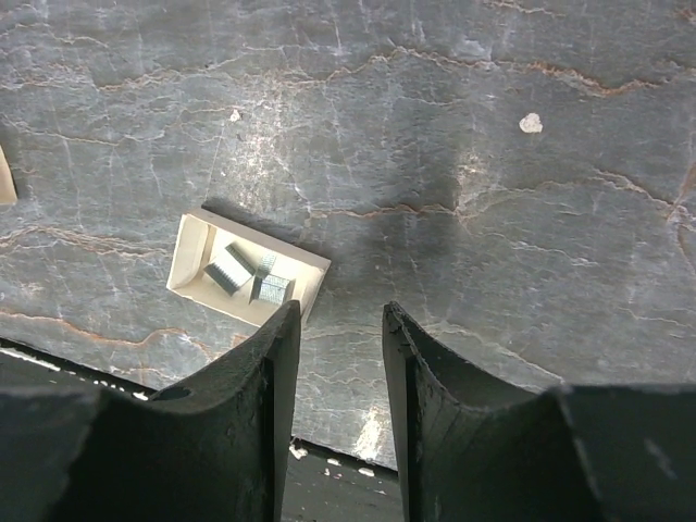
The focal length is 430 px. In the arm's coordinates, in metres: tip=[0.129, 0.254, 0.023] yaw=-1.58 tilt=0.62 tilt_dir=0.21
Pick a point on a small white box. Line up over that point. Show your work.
Small white box: pixel (207, 233)
Going straight down, the gripper lands at: (345, 298)
Error right in the picture ≈ -0.052 m
Error up in the picture ≈ 0.025 m
Picture right, in the arm's axes = (cos(yaw), sin(yaw)) = (cos(-1.58), sin(-1.58)) = (-0.009, -1.000)
Picture up, in the arm's axes = (-sin(yaw), cos(yaw)) = (1.000, -0.009)
Move = error right × picture right + error up × picture up = -0.052 × (-0.009, -1.000) + 0.025 × (1.000, -0.009) = (0.025, 0.052) m
Goal = tip + move = (0.129, 0.254) + (0.025, 0.052) = (0.154, 0.306) m
Length of the move = √(0.025² + 0.052²) = 0.058 m
Already lined up (within 0.02 m)? 0.058 ≥ 0.02, so no
